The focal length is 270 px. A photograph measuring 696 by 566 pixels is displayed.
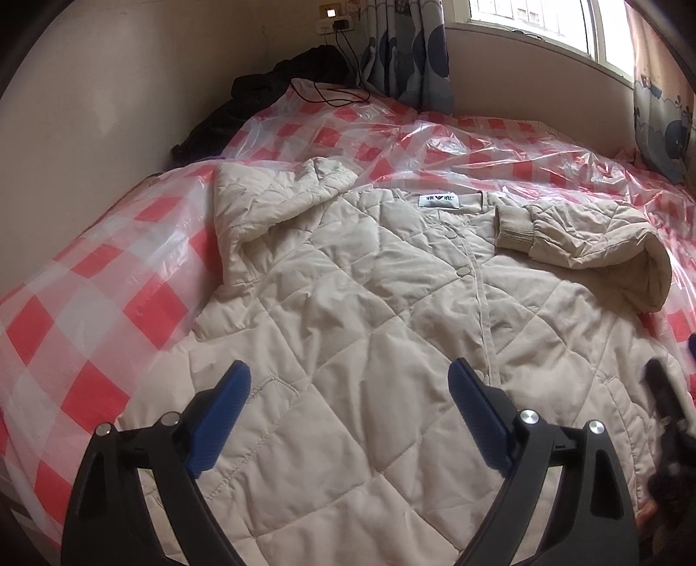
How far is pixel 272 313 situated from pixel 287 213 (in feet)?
0.414

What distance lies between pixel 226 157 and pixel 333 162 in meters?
0.235

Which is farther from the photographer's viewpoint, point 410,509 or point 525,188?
point 525,188

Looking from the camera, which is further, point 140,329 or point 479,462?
point 140,329

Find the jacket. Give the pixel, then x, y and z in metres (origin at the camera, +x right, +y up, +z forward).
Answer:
[348,313], at (0.000, -0.019, 0.245)

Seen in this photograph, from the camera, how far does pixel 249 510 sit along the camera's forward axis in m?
0.119

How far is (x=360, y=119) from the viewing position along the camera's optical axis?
601 mm

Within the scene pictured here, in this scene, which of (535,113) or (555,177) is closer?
(555,177)

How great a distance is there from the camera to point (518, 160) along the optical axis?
1.634 ft

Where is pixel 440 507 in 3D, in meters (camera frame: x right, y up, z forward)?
(0.055, -0.129, 0.115)

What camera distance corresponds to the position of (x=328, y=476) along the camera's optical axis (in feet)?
0.469

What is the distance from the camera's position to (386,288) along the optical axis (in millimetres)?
262

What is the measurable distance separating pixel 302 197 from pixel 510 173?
1.581ft

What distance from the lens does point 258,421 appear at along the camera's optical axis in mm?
171

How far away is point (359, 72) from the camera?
0.675 metres

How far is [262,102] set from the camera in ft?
1.713

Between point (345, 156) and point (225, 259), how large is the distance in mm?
426

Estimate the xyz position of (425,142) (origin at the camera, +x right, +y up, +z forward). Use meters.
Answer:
(0.186, 0.360, 0.558)
